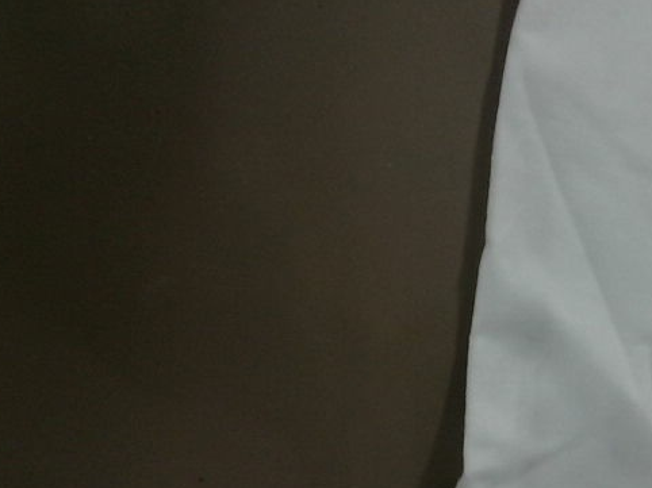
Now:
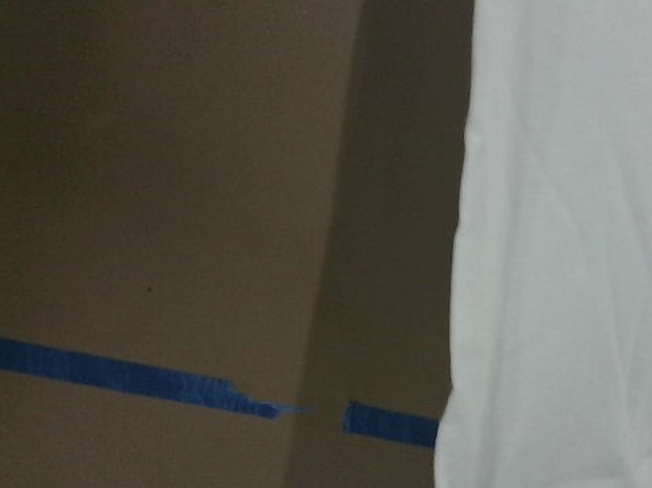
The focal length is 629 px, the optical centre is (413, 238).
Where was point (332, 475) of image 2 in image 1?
out of view
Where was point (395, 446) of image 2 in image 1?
out of view
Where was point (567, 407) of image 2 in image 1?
out of view
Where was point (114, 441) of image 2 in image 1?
out of view
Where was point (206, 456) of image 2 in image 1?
out of view
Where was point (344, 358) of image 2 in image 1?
out of view
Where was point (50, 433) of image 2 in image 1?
out of view
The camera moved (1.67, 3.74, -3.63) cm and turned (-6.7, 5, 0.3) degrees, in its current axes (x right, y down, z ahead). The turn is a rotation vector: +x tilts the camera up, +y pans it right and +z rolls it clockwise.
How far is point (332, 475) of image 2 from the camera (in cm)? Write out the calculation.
Same point in image 1: out of view, so can't triangulate
Estimated depth ≈ 24.0 cm
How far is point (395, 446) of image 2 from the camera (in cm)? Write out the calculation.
Same point in image 1: out of view, so can't triangulate
Estimated depth ≈ 24.3 cm
